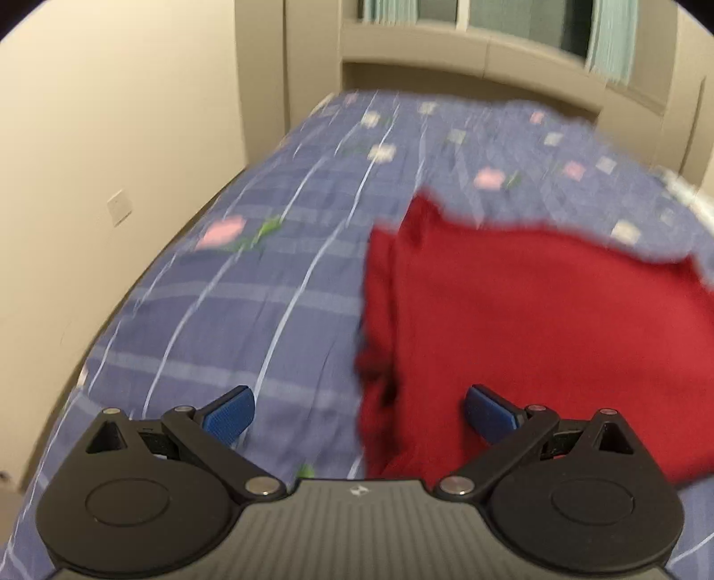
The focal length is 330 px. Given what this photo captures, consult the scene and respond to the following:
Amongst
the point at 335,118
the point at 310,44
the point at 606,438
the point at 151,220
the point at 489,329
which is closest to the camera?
the point at 606,438

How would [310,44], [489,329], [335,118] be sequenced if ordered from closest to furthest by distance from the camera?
[489,329] < [335,118] < [310,44]

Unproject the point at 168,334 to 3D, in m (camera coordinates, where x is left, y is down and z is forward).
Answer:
(0.130, 0.018, 0.197)

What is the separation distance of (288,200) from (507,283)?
0.239 metres

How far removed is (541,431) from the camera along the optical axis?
0.256 ft

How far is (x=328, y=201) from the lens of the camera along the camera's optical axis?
1.111 feet

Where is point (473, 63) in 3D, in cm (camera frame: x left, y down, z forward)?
(-52.3, -113.6, 115.5)

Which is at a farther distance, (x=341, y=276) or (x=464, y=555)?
(x=341, y=276)

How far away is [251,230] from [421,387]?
21.8cm

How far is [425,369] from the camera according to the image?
0.541 feet

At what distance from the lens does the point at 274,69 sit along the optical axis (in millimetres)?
1287

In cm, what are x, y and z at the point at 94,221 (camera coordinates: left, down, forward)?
(81.5, -26.6, 74.8)

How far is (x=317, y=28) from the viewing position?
1124mm

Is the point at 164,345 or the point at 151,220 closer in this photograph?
the point at 164,345

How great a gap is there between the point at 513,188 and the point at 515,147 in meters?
0.291

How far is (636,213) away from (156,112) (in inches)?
55.91

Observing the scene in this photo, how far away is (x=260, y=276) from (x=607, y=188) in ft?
2.054

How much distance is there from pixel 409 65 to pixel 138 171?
1.307 m

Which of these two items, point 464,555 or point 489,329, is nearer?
point 464,555

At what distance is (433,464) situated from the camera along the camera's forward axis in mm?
128

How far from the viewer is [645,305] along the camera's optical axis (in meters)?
0.204

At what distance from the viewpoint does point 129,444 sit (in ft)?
0.214

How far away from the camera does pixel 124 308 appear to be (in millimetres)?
229
